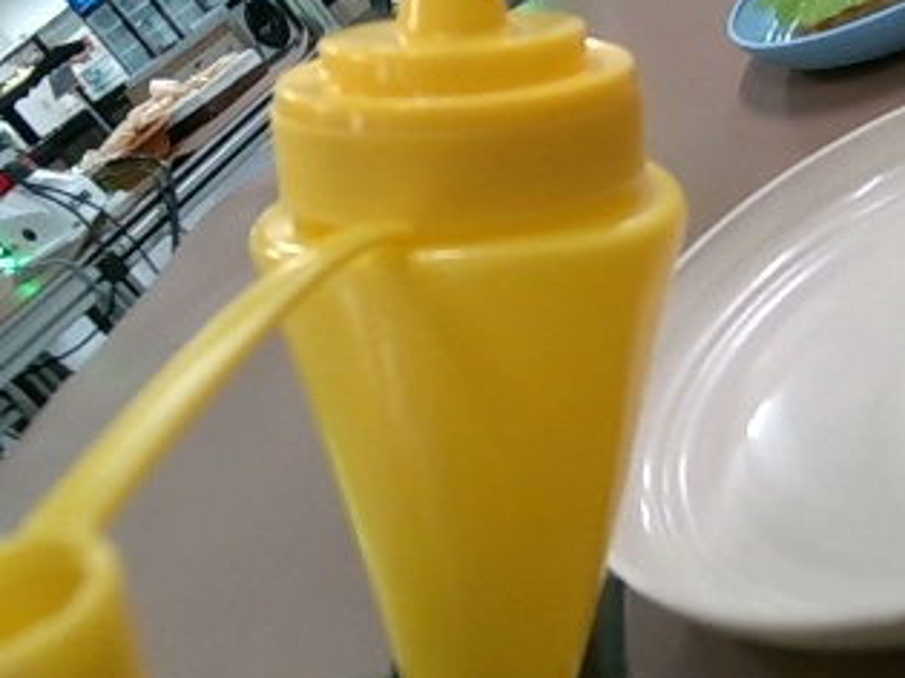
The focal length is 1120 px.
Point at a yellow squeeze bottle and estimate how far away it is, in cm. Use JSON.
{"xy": [472, 363], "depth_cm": 9.8}
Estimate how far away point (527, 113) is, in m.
0.096
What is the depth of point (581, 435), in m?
0.104
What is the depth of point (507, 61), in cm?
9.8
